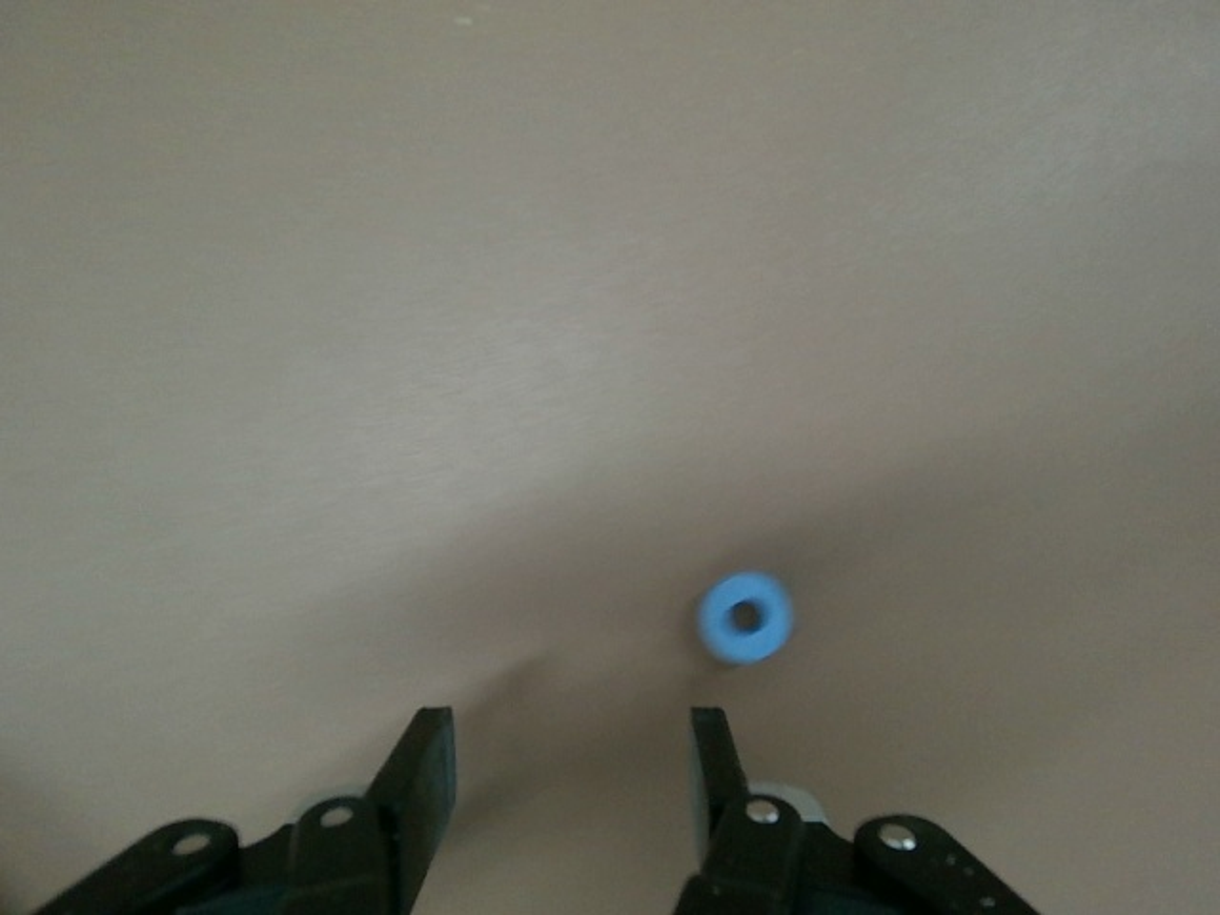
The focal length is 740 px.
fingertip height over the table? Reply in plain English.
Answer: The tips are 50mm up.
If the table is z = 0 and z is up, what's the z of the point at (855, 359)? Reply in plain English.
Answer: It's 0mm up.
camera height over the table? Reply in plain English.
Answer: It's 216mm up.
